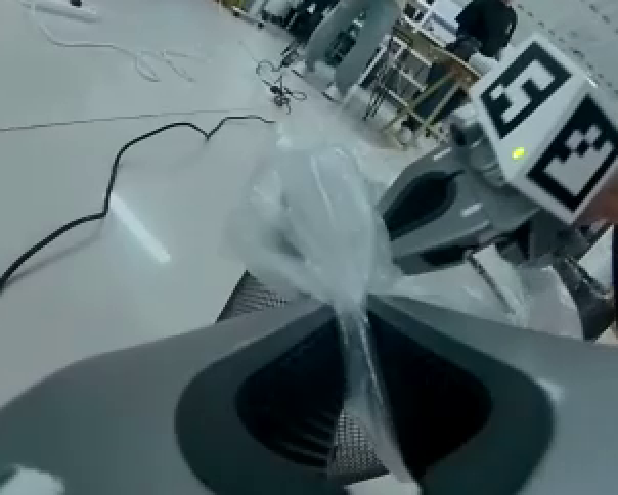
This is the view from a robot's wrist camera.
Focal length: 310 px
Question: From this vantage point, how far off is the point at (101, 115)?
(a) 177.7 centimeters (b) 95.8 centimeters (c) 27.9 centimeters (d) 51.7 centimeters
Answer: (d)

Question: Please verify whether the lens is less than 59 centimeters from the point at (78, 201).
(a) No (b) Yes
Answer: (b)

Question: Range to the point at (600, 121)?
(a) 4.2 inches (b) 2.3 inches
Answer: (a)

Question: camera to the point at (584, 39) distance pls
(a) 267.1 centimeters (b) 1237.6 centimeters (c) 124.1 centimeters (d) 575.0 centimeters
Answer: (a)

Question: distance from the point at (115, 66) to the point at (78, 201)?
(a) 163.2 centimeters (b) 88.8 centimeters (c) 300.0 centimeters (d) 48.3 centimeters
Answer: (d)

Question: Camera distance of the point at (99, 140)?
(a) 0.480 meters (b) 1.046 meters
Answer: (a)

